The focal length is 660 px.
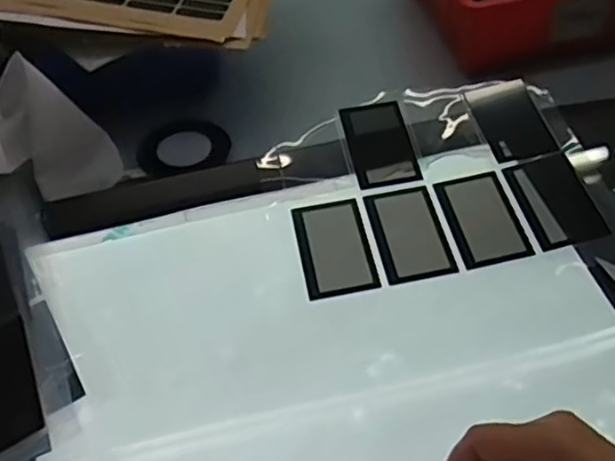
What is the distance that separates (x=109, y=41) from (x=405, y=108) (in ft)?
0.823

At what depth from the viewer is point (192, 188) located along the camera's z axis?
1.776ft

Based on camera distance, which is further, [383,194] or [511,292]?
[383,194]

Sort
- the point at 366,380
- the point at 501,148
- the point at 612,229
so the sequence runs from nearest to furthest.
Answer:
the point at 366,380 → the point at 612,229 → the point at 501,148

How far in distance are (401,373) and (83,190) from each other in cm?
30.8

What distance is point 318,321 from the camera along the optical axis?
0.454 m

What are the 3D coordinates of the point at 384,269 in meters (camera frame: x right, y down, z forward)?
(0.056, 0.028, 0.478)

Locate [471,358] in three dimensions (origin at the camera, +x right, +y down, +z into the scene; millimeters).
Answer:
(106, 82, 424)

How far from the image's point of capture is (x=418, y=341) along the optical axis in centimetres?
43.5

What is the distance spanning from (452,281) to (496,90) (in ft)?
0.654

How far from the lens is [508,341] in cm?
42.8

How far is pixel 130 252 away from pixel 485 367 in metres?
0.266

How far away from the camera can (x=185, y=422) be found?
0.417 meters

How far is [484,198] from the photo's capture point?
20.02 inches

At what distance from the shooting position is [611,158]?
154.6 cm

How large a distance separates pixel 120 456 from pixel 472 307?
0.239m

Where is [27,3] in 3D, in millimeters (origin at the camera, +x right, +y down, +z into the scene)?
(-230, -188, 554)

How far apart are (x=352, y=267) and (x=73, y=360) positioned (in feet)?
0.648

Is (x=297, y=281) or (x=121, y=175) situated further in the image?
(x=121, y=175)

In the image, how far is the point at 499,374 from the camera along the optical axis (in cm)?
41.8

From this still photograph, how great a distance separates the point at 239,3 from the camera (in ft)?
1.868

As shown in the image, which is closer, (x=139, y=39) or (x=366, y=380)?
(x=366, y=380)

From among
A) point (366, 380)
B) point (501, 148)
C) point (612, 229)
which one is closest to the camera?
point (366, 380)
